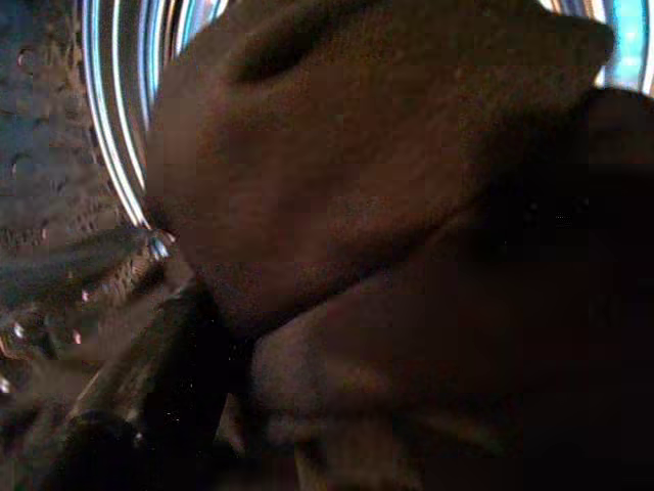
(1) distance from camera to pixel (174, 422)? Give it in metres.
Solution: 0.062
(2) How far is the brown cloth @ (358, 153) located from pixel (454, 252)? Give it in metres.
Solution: 0.022
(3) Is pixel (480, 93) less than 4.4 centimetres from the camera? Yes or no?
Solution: no
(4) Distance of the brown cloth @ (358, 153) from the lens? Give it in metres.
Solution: 0.061
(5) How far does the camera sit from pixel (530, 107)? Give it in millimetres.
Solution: 60
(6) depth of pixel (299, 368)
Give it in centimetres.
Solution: 7.1
